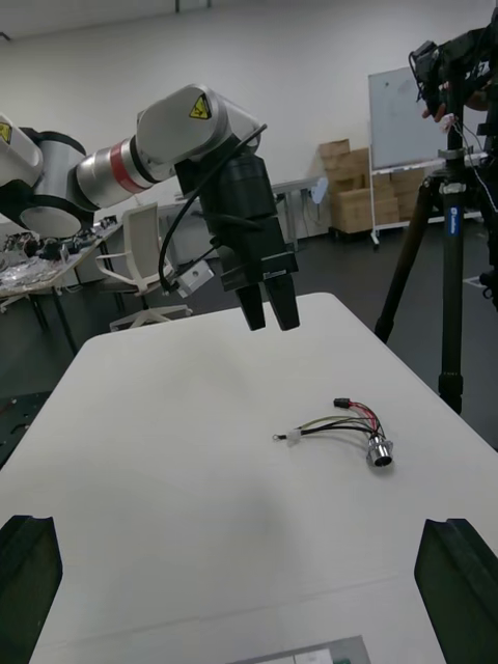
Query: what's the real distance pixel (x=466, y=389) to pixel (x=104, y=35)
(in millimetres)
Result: 4888
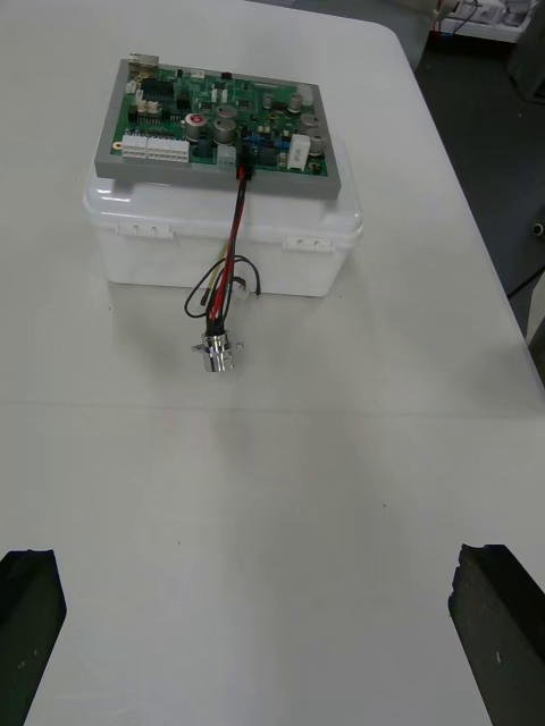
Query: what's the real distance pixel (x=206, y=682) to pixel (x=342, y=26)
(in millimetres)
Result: 1107
